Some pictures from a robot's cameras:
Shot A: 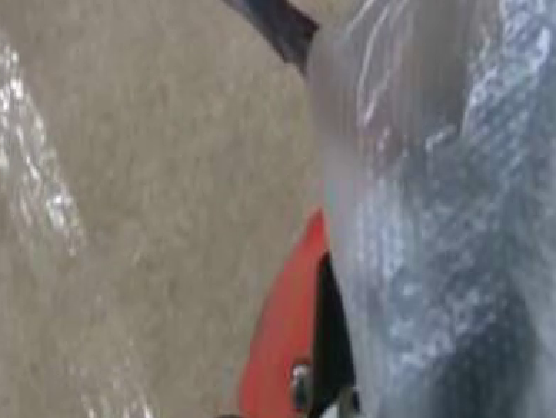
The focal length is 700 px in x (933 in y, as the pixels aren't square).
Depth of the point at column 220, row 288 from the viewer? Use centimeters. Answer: About 51.9 centimetres.
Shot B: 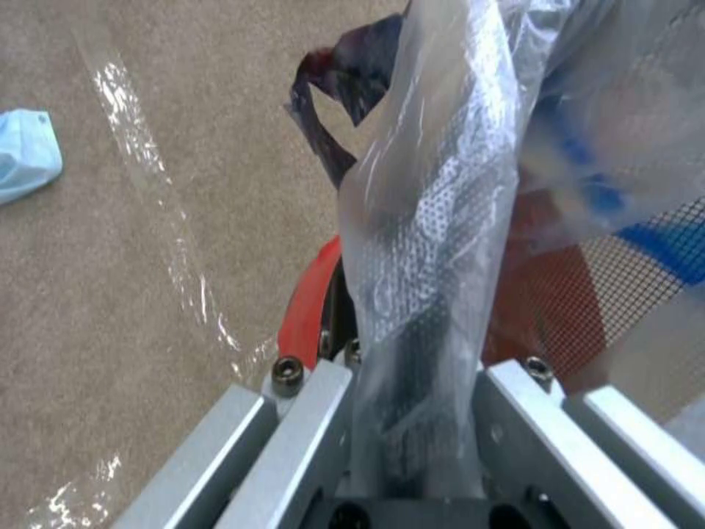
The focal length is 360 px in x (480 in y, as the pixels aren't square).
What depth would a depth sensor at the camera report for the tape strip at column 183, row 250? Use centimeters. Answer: About 45.3 centimetres.
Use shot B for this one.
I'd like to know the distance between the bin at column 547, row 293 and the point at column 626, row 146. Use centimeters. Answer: About 7.7 centimetres.
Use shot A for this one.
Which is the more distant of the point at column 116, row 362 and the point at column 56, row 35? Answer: The point at column 56, row 35.
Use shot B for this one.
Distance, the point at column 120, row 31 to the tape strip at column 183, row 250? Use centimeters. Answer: About 26.2 centimetres.
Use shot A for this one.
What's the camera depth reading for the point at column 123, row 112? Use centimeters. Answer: About 56.1 centimetres.
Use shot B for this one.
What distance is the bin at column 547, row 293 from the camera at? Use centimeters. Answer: About 21.1 centimetres.
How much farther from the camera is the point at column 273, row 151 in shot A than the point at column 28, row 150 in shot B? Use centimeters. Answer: 16.4 centimetres.
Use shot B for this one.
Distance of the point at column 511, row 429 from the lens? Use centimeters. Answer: About 7.6 centimetres.
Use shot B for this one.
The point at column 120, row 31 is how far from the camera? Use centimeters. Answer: About 49.8 centimetres.
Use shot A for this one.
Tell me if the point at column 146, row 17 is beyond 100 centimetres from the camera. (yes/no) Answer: No.
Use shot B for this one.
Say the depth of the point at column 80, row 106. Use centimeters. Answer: About 45.7 centimetres.
